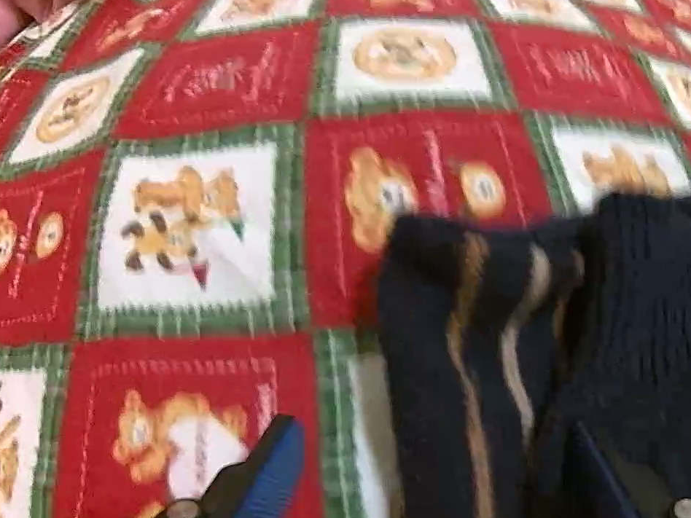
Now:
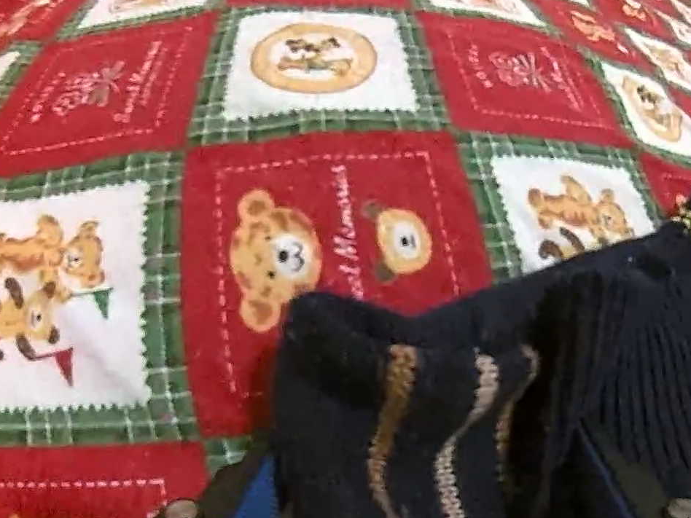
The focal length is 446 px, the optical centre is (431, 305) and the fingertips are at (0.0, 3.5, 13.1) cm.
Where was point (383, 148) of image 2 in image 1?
[465, 121]
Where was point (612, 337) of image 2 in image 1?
[646, 250]
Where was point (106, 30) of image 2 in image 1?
[222, 34]
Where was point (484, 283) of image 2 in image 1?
[546, 219]
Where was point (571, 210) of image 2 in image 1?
[619, 170]
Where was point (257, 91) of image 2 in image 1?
[361, 79]
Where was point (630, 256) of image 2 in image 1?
[665, 201]
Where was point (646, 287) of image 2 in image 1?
[677, 215]
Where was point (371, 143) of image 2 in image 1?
[455, 117]
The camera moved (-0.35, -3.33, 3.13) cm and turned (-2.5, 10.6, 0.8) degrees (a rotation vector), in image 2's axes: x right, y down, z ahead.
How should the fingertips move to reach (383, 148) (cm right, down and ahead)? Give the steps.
Match in image 1: (465, 121)
Lens distortion: too large to triangulate
Depth ≈ 14.6 cm
Right of the camera ≈ -1.6 cm
Down from the camera ≈ -5.4 cm
From the fingertips = (right, down, depth) − fingertips = (-1.6, -5.4, 14.6) − (0.0, 3.5, 13.1) = (-1.6, -8.9, 1.5) cm
Is that point where the fingertips would close? no
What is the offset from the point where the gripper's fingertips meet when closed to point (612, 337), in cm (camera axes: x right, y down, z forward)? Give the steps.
Match in image 1: (646, 250)
Lens distortion: too large to triangulate
Depth ≈ 10.7 cm
Right of the camera ≈ 4.6 cm
Down from the camera ≈ 0.8 cm
From the fingertips = (right, down, depth) − fingertips = (4.6, 0.8, 10.7) − (0.0, 3.5, 13.1) = (4.6, -2.7, -2.4) cm
Is that point where the fingertips would close? no
